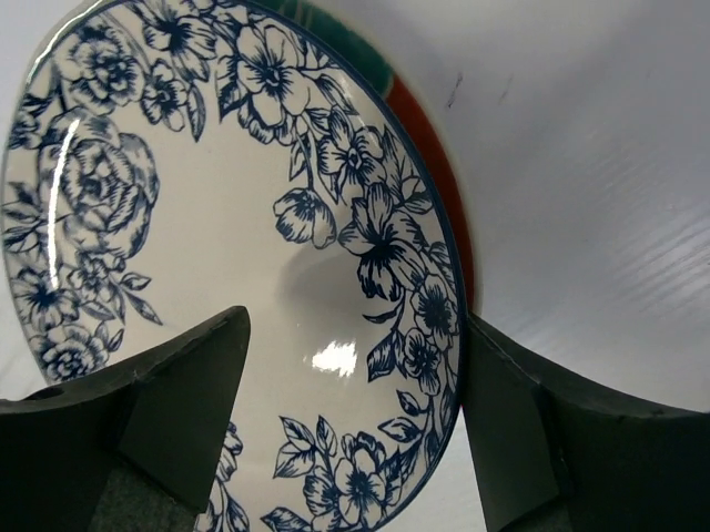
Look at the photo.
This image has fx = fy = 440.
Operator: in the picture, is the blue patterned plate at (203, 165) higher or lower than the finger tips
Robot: higher
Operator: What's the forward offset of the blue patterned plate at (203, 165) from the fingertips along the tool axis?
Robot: about 5.8 centimeters
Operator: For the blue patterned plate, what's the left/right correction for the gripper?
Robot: 5.8 centimeters left
